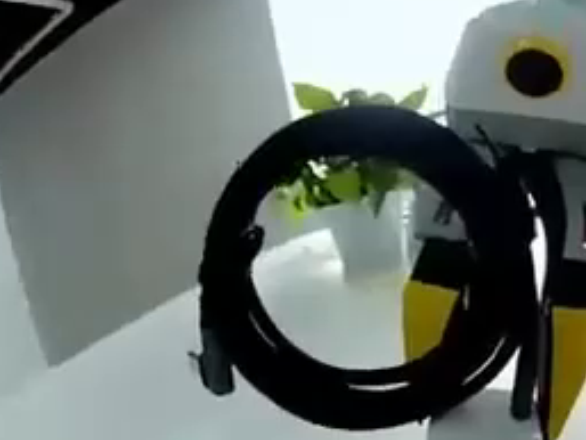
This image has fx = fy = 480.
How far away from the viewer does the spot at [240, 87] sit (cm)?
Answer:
Roughly 237.7cm
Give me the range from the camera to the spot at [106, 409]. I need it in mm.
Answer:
Roughly 459mm
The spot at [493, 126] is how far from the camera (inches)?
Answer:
Roughly 7.4in
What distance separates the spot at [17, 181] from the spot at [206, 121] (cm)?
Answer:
Roughly 164.1cm
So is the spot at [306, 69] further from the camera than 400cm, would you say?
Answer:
No
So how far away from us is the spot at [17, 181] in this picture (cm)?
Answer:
Roughly 305.1cm
